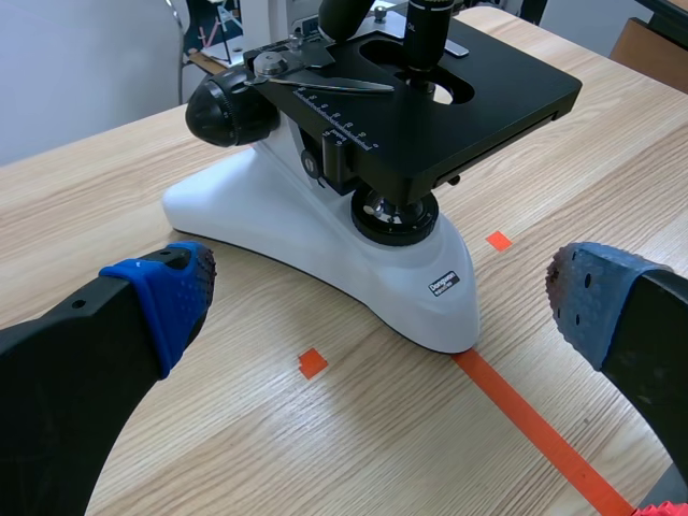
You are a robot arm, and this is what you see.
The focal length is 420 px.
Does the camera see the spot at column 487, row 97 at a greater distance than the spot at column 452, row 303?
(A) No
(B) Yes
Answer: A
depth from camera for the spot at column 630, row 312
(A) 86 millimeters
(B) 52 millimeters
(C) 141 millimeters
Answer: A
Which has the larger depth value, the spot at column 167, row 493 or the spot at column 122, row 284?
(A) the spot at column 167, row 493
(B) the spot at column 122, row 284
Answer: A
Which one is closer up, the spot at column 644, row 62 or the spot at column 434, row 112?
(A) the spot at column 434, row 112
(B) the spot at column 644, row 62
Answer: A
Estimate the distance that separates the spot at column 122, row 284 and the spot at column 167, row 493.
(A) 28 millimeters
(B) 244 millimeters
(C) 118 millimeters
(D) 57 millimeters
Answer: B
For the log: distance between the spot at column 434, row 112 and the spot at column 487, row 97?
(A) 110 millimeters
(B) 60 millimeters
(C) 32 millimeters
(D) 202 millimeters
Answer: C
